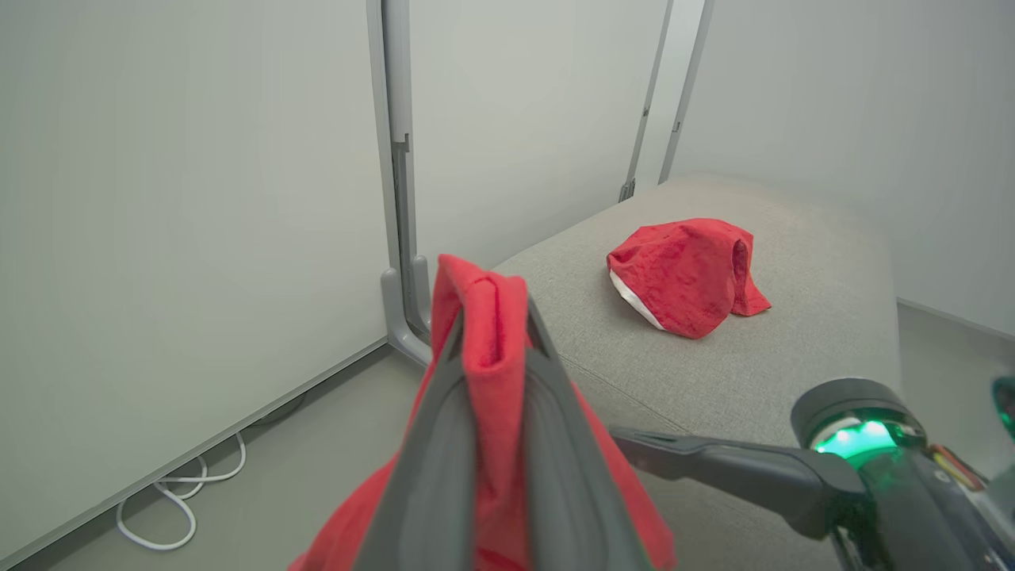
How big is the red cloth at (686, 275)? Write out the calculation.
Real span ≈ 14.1 cm
Edge pixels: (672, 222), (702, 336)
Span in the image = √((702 - 672)² + (336 - 222)²) = 118 px
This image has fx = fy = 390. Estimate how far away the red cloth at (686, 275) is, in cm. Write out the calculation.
Depth = focal length · real span / span in the image = 390 · 14.1 / 118 = 46.6 cm
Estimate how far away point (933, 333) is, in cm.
109.1
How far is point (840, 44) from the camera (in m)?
0.976
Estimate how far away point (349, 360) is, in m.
0.807
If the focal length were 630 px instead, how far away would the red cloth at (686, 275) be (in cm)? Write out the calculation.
Depth = focal length · real span / span in the image = 630 · 14.1 / 118 = 75.3 cm
